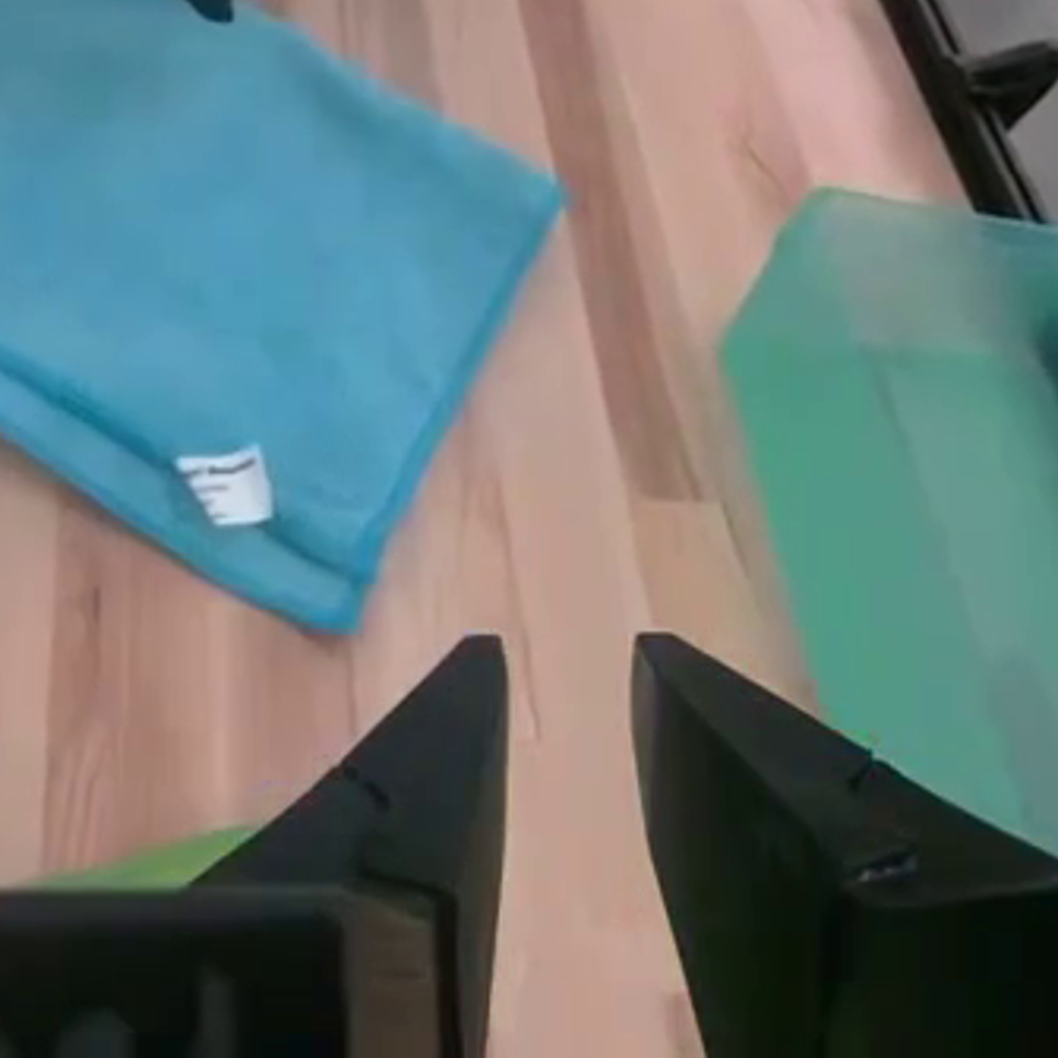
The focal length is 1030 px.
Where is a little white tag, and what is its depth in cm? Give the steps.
Location: (225, 491)
Endpoints: (196, 495), (271, 483)
Span in the image = √((271 − 196)² + (495 − 483)²) = 76 px
Real span ≈ 2.1 cm
Distance from the camera = focal length × real span ÷ span in the image = 1030 × 2.1 ÷ 76 = 28.5 cm
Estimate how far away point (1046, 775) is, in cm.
34.4
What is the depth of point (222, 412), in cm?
30.2
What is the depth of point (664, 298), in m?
0.39
